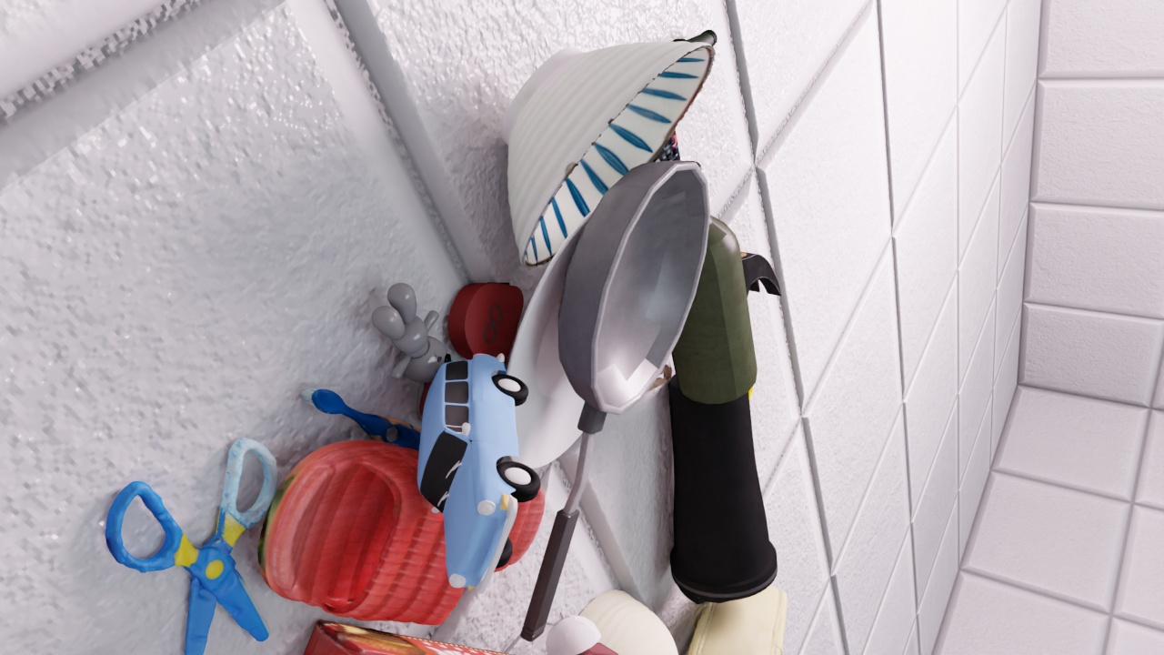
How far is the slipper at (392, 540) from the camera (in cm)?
50.5
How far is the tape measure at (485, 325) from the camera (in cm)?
54.3
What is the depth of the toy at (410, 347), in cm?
49.6
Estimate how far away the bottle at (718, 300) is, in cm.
69.1
